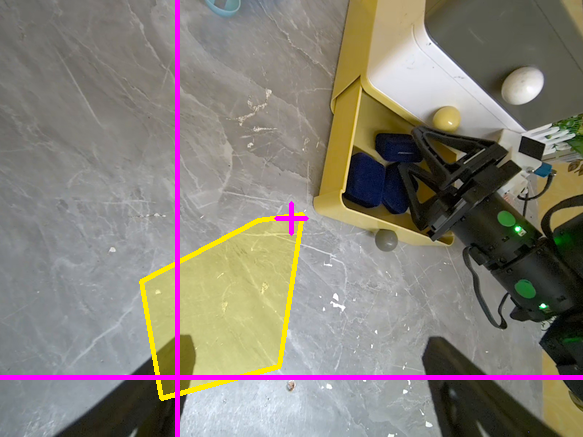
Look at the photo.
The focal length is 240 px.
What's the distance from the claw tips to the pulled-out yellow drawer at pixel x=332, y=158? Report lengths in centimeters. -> approx. 23.5 cm
